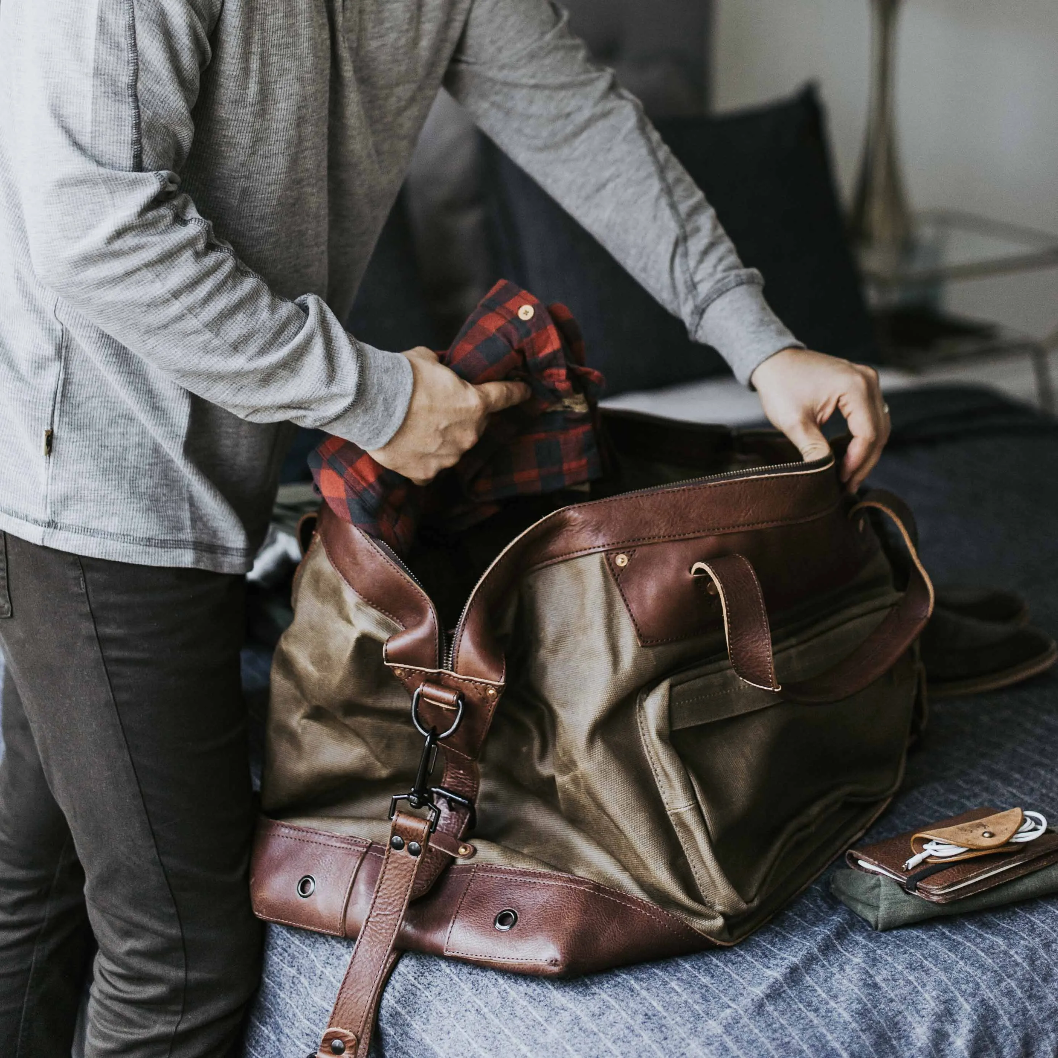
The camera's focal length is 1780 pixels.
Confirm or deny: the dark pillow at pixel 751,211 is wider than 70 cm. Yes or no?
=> No
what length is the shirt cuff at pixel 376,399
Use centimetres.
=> I'd guess 8 cm.
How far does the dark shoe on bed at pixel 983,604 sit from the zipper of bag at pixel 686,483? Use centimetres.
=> Approximately 58 cm.
